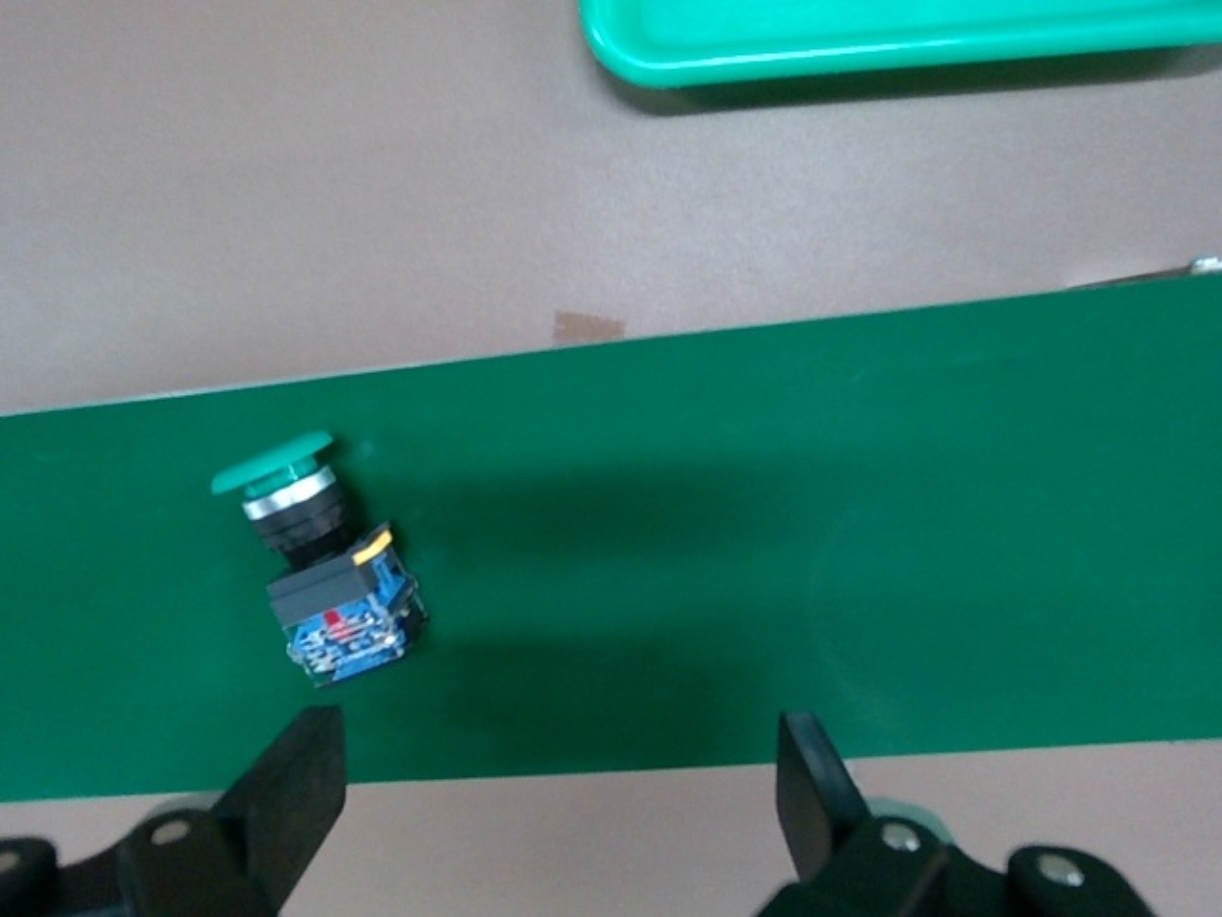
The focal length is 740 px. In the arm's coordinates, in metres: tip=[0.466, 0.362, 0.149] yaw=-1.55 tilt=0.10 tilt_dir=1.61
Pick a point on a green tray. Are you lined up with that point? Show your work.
Green tray: pixel (655, 42)
Going straight down, the gripper lands at: (607, 607)
Offset right in the picture ~ 0.016 m
Offset up in the picture ~ 0.203 m
Picture right, in the arm's axes = (cos(yaw), sin(yaw)) = (cos(-1.55), sin(-1.55)) = (0.021, -1.000)
Picture up, in the arm's axes = (-sin(yaw), cos(yaw)) = (1.000, 0.021)
Move = offset right * picture right + offset up * picture up = 0.016 * (0.021, -1.000) + 0.203 * (1.000, 0.021) = (0.203, -0.012) m
New position = tip + move = (0.466, 0.362) + (0.203, -0.012) = (0.669, 0.350) m
Length of the move = sqrt(0.203**2 + (-0.012)**2) = 0.203 m
Lined up (within 0.02 m)? 0.203 >= 0.02, so no
